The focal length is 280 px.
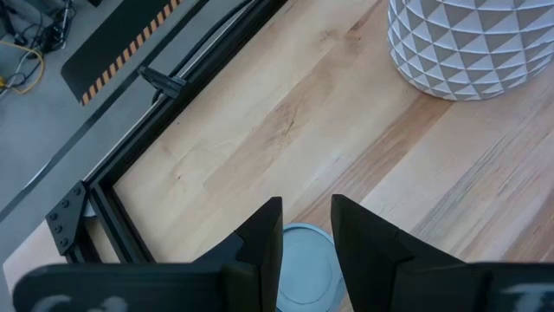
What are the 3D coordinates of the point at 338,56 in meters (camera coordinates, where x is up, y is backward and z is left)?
(0.110, -0.301, -0.063)

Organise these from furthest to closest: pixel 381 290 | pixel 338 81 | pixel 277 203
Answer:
pixel 338 81
pixel 277 203
pixel 381 290

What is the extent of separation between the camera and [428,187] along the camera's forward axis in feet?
0.762

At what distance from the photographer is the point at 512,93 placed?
233mm

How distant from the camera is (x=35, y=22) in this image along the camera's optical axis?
243.4 cm

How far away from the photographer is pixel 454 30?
0.173m

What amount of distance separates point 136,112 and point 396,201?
6.244 ft

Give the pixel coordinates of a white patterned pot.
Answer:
[467, 44]

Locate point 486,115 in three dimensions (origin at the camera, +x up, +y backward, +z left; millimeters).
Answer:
(37, -234, -175)

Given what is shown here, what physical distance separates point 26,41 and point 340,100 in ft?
10.809

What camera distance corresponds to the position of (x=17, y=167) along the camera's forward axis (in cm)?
203.1

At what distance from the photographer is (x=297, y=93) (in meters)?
0.304

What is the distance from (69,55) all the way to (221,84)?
265.0 cm

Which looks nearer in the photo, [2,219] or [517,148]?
[517,148]

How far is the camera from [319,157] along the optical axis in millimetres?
273

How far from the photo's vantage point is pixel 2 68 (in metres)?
2.468

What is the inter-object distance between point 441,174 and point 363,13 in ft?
0.637

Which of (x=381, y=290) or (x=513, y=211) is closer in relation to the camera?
(x=381, y=290)
